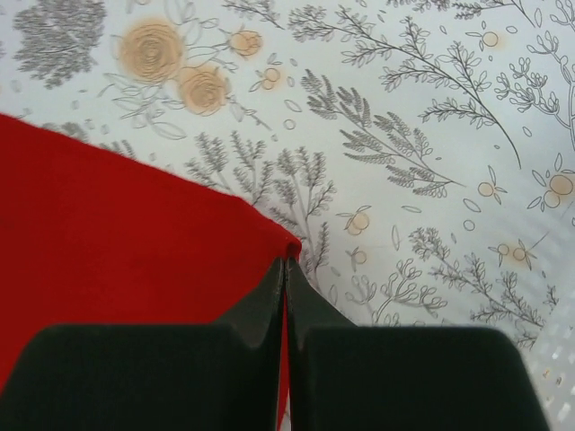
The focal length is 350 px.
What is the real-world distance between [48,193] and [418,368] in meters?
0.248

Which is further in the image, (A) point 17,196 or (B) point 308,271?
(A) point 17,196

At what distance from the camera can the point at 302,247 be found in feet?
0.655

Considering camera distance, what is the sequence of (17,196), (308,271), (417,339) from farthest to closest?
(17,196)
(308,271)
(417,339)

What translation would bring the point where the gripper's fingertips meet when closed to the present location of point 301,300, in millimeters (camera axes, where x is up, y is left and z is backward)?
(-3, -5, 52)

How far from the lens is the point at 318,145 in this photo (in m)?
0.204

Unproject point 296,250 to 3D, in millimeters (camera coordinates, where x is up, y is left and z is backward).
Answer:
(-17, -5, -198)

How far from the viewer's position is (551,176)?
0.198m

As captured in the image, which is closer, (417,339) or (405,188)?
(417,339)

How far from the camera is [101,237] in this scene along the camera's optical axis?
0.216 metres

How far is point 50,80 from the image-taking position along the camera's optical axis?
0.214 m

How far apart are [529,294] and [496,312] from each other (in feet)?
0.069

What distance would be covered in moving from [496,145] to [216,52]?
0.173 metres

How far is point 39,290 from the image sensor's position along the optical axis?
22.1 centimetres

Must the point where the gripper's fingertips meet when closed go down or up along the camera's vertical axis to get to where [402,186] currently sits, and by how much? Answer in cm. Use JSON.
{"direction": "up", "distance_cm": 3.8}

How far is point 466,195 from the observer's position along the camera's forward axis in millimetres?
199

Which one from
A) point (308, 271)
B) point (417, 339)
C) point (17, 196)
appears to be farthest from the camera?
point (17, 196)

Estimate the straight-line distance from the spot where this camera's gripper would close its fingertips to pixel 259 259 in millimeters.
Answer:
58

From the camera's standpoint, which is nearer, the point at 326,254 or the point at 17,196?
the point at 326,254

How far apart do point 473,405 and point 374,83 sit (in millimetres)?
204

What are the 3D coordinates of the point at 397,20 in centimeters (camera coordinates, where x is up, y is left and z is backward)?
(11.9, -6.6, -20.9)

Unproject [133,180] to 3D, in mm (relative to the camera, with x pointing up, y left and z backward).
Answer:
(23, 92, -209)

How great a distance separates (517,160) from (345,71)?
111 mm

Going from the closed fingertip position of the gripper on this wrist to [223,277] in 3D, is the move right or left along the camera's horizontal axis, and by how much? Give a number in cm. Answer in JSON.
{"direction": "left", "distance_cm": 3.7}

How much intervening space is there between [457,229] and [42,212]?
25.1 centimetres

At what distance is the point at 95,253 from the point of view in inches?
8.59

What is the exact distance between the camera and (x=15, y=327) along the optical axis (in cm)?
21.9
